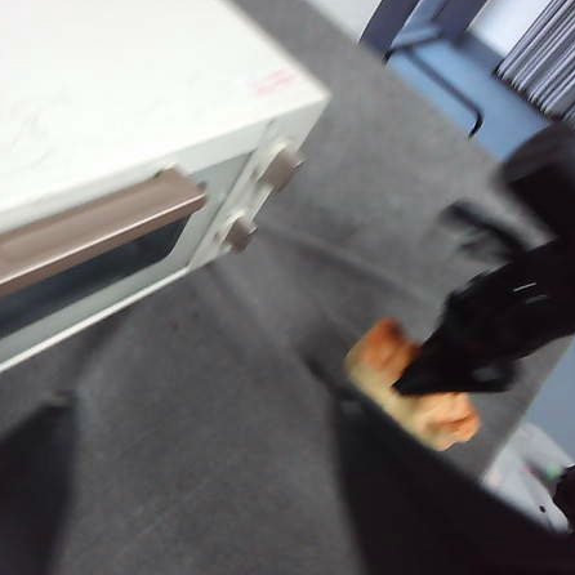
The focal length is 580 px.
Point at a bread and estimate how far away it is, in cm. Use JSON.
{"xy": [438, 417], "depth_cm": 45.7}
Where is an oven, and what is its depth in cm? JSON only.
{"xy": [14, 123], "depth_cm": 27.7}
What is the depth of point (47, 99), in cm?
29.4
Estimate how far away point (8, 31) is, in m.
0.317
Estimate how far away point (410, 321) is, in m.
0.601
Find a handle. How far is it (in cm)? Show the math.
Position in the image: (74, 233)
Opposite edges: (66, 210), (84, 261)
Span in pixels = sqrt((84 - 66)^2 + (261 - 210)^2) = 54 px
Physical span ≈ 2.6 cm
Depth = focal length * physical span / span in pixels = 580 * 2.6 / 54 = 27.9 cm
